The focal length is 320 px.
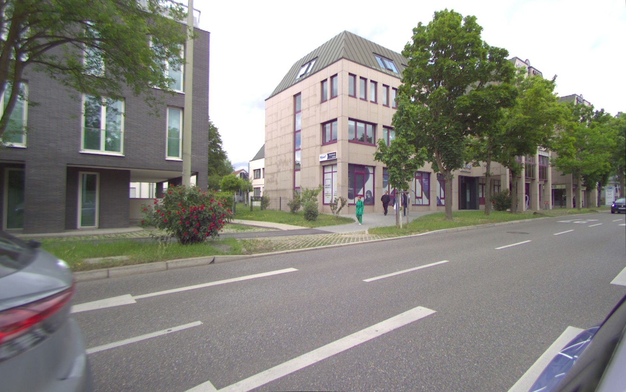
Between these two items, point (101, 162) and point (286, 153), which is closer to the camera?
point (101, 162)

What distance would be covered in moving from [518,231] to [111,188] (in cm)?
1914

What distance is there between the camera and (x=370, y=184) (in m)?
25.6

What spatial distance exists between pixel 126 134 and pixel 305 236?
398 inches

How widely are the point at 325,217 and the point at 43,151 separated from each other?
46.8 feet

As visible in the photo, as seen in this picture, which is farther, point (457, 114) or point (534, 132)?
point (534, 132)

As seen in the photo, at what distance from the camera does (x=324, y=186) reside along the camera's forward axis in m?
25.7

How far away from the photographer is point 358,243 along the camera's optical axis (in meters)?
10.00

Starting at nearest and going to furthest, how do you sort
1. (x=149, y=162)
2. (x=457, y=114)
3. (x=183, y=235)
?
(x=183, y=235), (x=149, y=162), (x=457, y=114)

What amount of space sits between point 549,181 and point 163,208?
44099 mm

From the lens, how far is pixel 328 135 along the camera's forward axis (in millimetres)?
28942

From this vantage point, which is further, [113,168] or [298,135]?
[298,135]

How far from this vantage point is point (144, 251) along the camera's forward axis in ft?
23.6

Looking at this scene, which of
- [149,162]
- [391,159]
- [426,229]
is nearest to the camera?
[426,229]

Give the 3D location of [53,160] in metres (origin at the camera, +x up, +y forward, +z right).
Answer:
(1.29, 13.85, -10.93)

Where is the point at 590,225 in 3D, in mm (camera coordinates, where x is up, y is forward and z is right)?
(-1629, 16406, 14262)

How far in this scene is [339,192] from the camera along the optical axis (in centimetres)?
2360

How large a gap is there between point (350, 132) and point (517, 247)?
2108cm

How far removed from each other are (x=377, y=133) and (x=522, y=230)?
45.3 ft

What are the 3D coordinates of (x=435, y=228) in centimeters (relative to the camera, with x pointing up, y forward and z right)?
(-147, 1375, 536)

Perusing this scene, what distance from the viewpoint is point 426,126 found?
18412 mm

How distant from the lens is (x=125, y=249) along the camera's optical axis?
7645 mm

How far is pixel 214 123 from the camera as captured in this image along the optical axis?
58.5 meters
